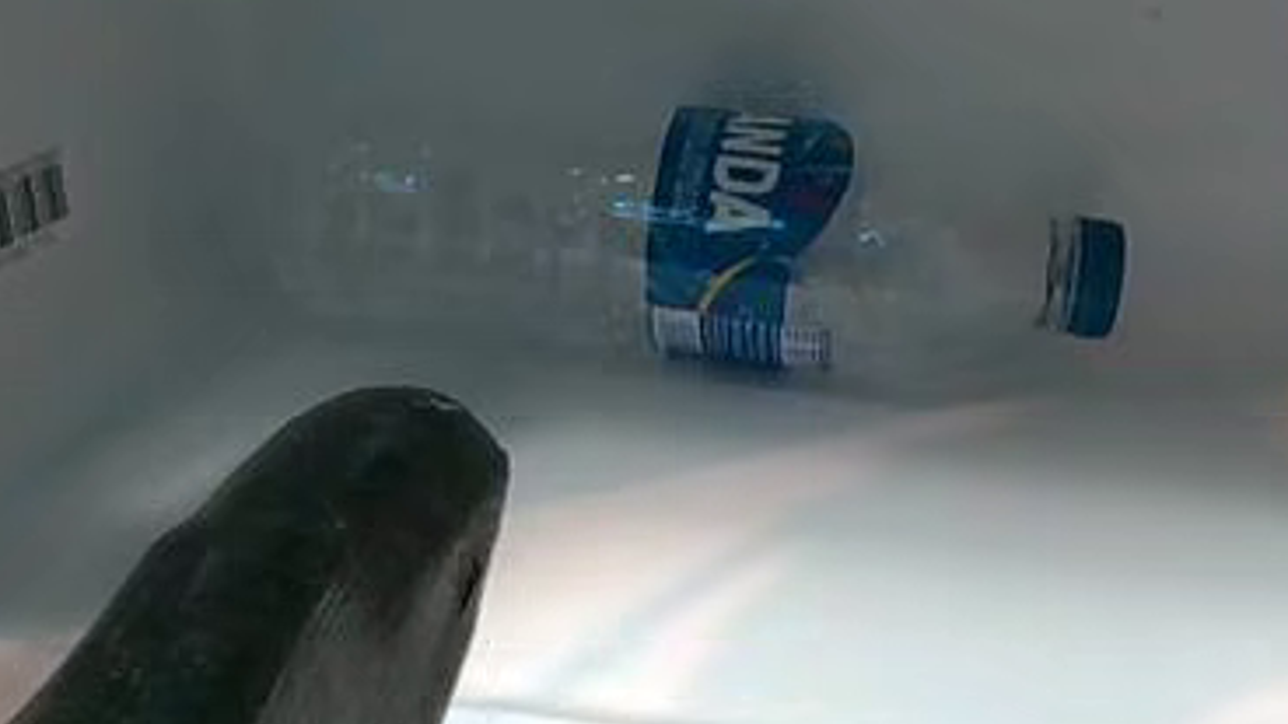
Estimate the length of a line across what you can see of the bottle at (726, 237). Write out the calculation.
True size ≈ 21.1 cm
Edge pixels: (318, 189), (1121, 285)
Apparent size = √((1121 - 318)² + (285 - 189)²) = 809 px
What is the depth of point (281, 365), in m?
0.35
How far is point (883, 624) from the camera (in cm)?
28.4
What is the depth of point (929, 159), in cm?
35.7
